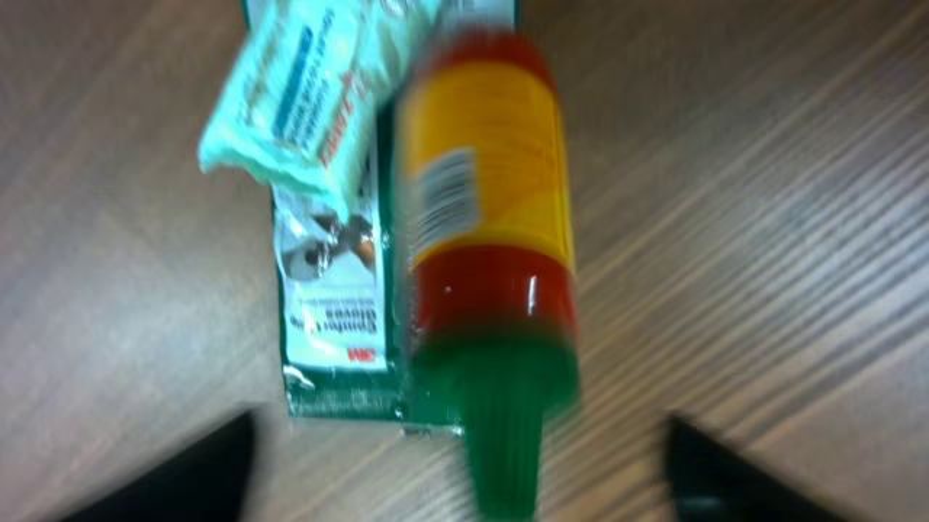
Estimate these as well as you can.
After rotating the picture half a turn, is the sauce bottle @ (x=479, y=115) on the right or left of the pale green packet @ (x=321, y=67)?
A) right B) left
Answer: B)
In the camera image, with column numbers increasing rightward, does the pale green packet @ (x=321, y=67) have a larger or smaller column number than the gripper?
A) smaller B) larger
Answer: A)
